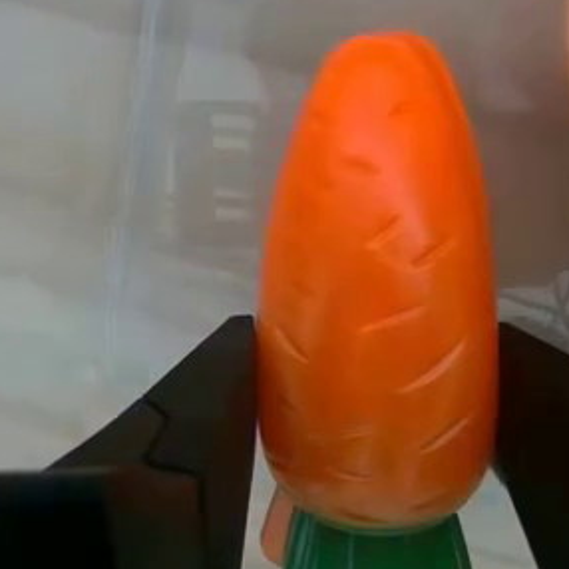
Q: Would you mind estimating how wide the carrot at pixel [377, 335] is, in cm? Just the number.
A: 3.4
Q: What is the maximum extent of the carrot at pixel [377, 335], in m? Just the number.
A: 0.073
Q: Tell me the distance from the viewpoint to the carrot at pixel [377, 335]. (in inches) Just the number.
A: 3.5
